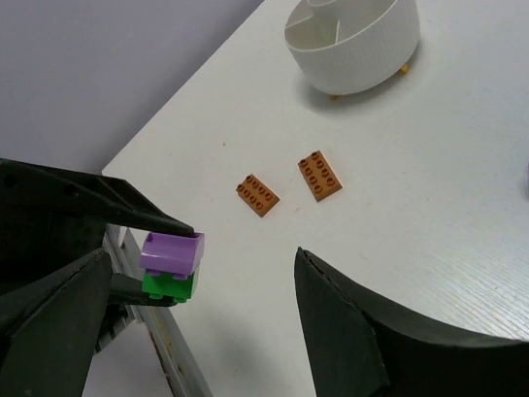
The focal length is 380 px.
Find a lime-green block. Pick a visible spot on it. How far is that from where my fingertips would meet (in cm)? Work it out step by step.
Where the fingertips would meet: pixel (202, 258), depth ≈ 14.9 cm
Lime-green block: pixel (161, 285), depth ≈ 23.7 cm
Forward = object depth - fingertip depth = 23.7 - 14.9 = 8.8 cm
Right of the fingertips ≈ -2.9 cm
Down from the fingertips ≈ 2.7 cm
Straight-line distance = sqrt(forward^2 + right^2 + down^2) = sqrt(8.8^2 + (-2.9)^2 + 2.7^2) = 9.7 cm
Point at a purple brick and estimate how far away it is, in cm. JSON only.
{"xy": [165, 253], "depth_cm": 22.6}
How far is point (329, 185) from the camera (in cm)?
43.1
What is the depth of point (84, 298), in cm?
12.1
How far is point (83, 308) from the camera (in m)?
0.120
